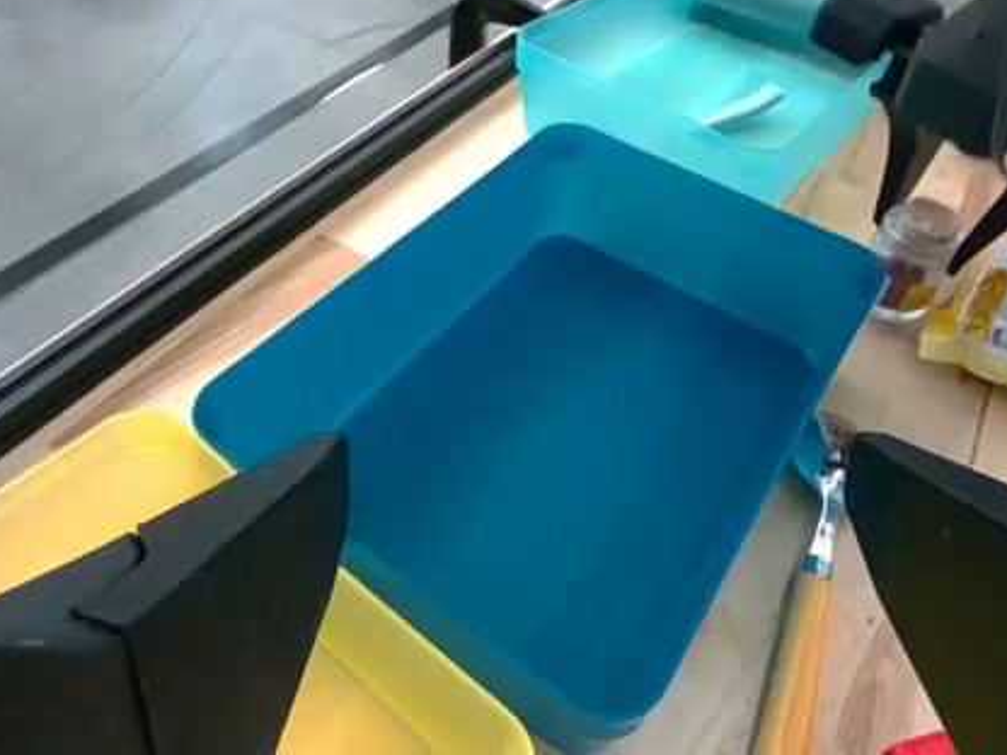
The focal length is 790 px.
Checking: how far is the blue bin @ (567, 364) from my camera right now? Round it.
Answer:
39 cm
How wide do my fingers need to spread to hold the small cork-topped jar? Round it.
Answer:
4 cm
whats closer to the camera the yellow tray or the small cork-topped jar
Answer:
the yellow tray
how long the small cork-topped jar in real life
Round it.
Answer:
6 cm
